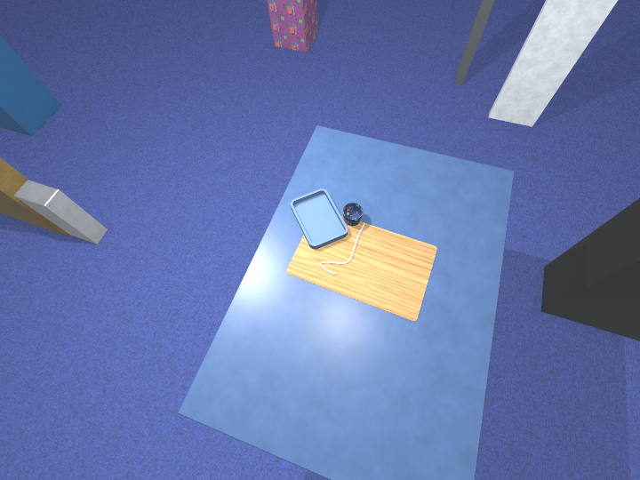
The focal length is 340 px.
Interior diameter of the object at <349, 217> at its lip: 6.0 centimeters
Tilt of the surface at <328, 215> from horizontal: 0°
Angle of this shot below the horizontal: 63°
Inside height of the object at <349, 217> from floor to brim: 4.0 centimeters
